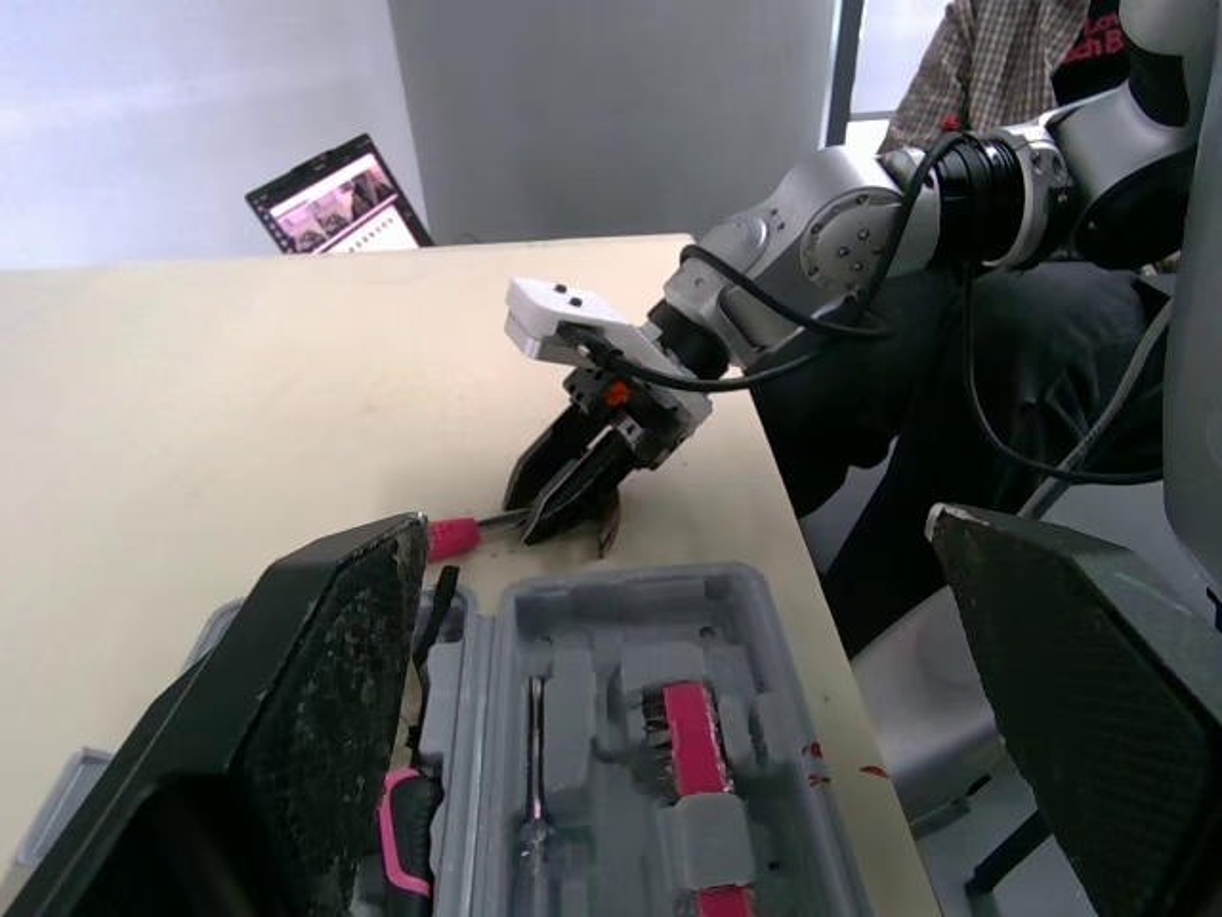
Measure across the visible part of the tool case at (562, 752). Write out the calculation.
Physical size ≈ 13.9 cm
Opposite edges: (423, 761), (815, 738)
Apparent size = √((815 - 423)² + (761 - 738)²) = 393 px
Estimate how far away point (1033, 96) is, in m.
1.01
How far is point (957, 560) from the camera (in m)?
0.10
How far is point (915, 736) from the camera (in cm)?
42.5
